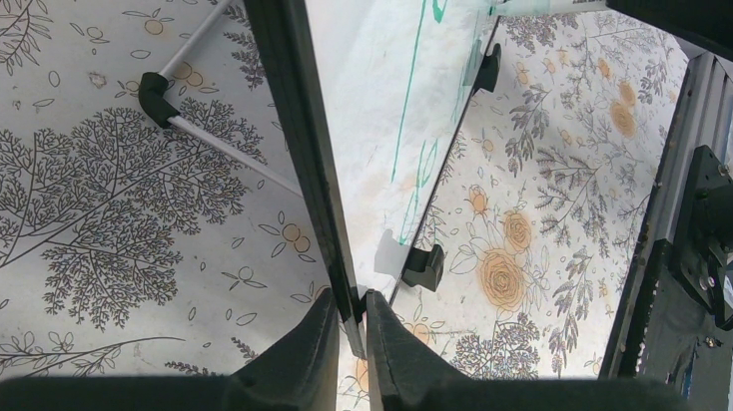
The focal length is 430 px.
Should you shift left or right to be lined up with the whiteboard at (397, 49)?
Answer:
right
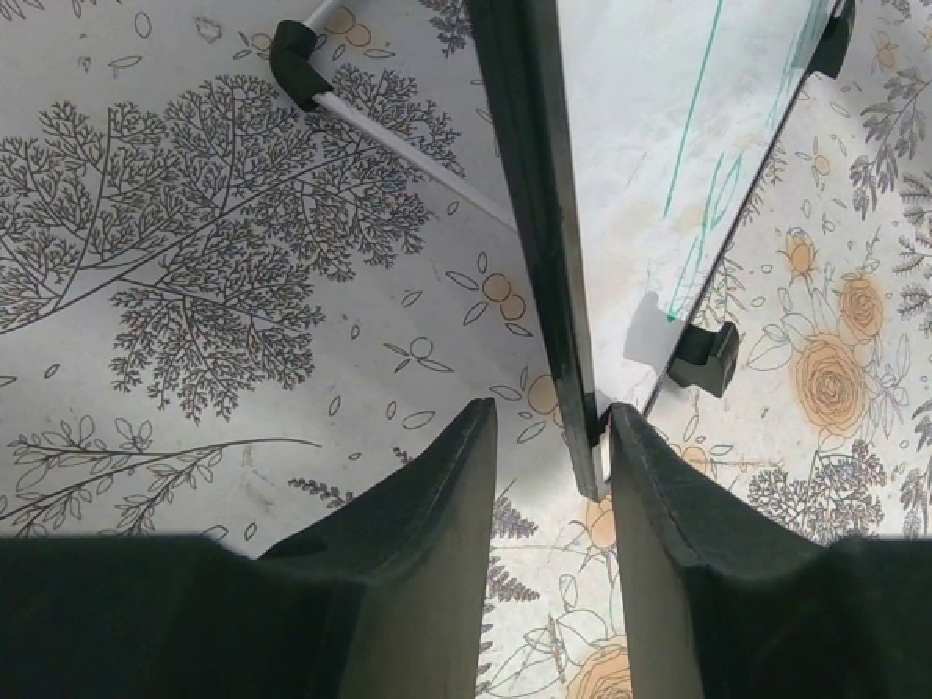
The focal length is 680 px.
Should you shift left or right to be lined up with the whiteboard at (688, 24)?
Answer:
right
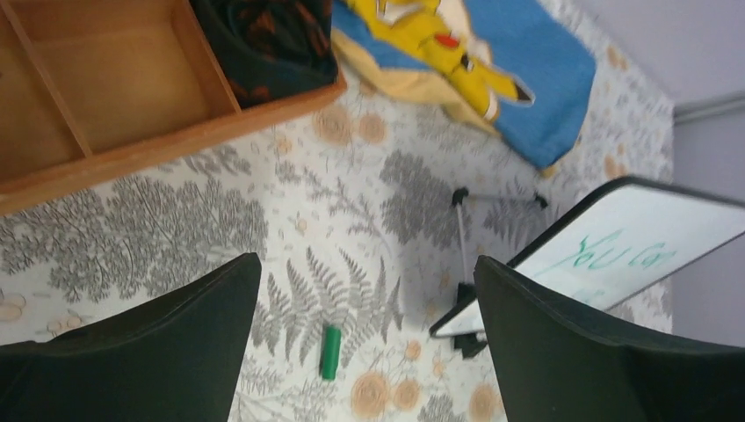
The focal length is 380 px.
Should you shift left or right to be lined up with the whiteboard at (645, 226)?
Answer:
right
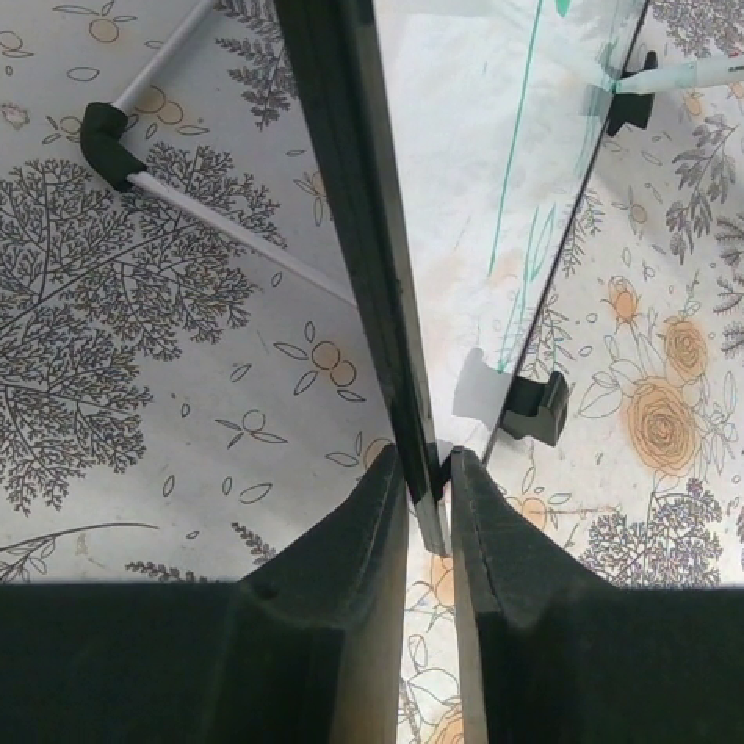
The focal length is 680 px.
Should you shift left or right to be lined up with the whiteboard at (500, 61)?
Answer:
right
